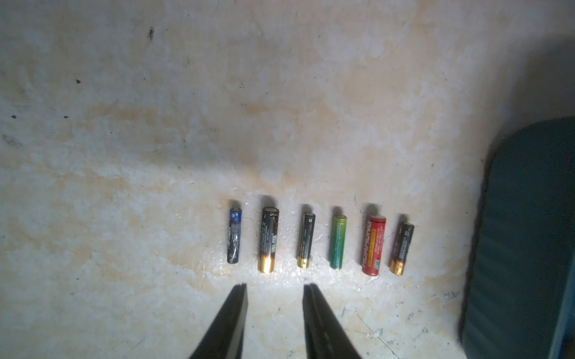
need to line the fingers up with the slim battery at (x=234, y=229), which way, left or right?
left
How far in front of the end effector tip, along its axis, is the dark battery at (x=304, y=252)? (in m)
0.060
does the gripper's pointing line pass within 0.02 meters of the dark battery at (x=304, y=252)
Reply YES or NO.
NO
Is the gripper going to be short of the slim battery at (x=234, y=229) even after moving 0.1 meters in the direction it points? Reply YES or NO.
NO
